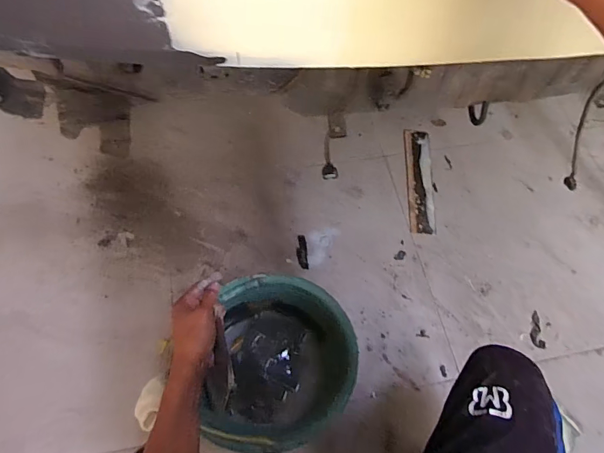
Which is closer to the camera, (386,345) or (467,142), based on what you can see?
(386,345)

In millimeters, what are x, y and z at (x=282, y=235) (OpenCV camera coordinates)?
(-47, 23, 988)

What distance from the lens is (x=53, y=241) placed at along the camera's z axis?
94.8 cm

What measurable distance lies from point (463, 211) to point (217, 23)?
852mm

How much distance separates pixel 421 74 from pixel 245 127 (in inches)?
21.07

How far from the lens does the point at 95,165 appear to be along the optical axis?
1041 millimetres

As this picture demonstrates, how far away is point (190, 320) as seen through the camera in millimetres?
528

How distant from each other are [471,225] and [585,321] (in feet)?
1.063

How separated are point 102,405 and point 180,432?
42.5 cm

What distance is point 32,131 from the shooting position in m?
1.052

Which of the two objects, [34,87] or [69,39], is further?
[34,87]

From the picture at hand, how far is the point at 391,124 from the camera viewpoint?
1.147m

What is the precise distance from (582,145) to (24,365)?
1.474 metres

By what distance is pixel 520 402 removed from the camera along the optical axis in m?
0.533

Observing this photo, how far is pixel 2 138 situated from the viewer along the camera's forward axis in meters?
1.047

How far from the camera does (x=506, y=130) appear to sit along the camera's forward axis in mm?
1129

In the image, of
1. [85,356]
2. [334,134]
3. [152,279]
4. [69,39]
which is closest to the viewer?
[69,39]

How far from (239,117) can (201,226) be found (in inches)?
11.71

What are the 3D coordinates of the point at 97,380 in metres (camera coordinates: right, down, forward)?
(-0.409, 0.308, 0.804)

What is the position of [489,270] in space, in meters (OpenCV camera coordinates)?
(0.451, 0.107, 0.967)

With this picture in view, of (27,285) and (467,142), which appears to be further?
(467,142)

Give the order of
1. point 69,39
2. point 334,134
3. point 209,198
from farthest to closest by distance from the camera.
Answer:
point 209,198, point 334,134, point 69,39

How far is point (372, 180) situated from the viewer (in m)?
1.070
